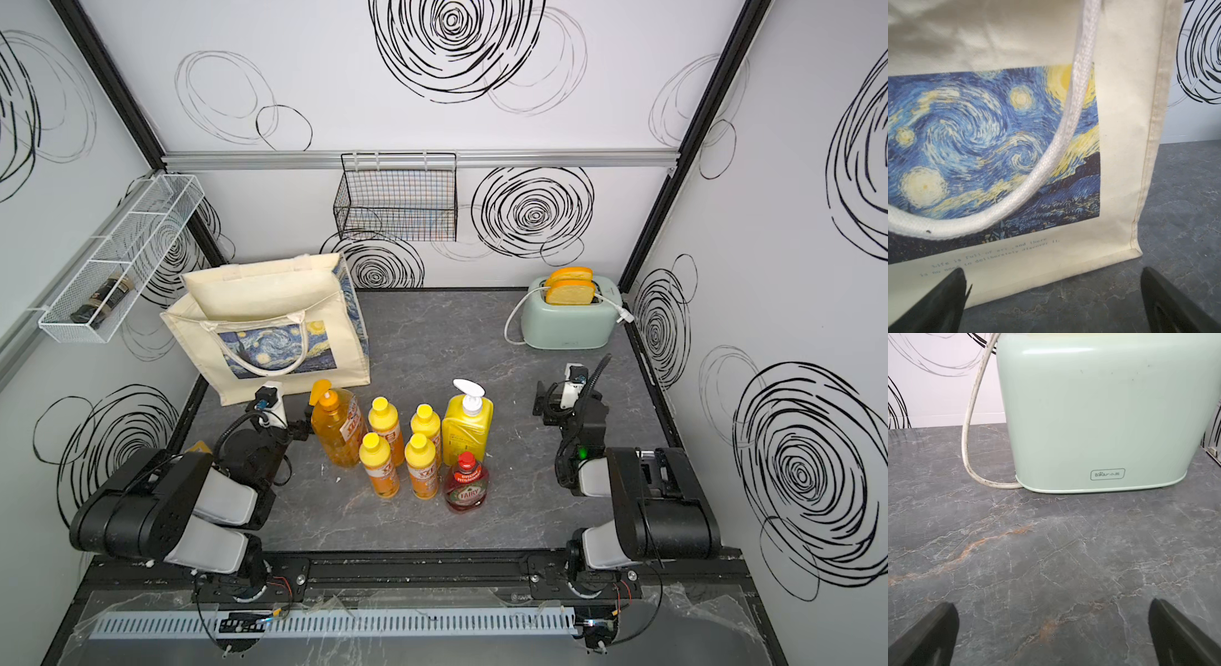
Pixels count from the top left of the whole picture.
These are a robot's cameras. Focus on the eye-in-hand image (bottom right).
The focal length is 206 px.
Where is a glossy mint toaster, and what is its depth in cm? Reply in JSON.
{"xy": [1108, 405], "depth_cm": 18.2}
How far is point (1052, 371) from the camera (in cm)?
16.7
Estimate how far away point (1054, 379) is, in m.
0.17
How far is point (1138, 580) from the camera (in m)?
0.19
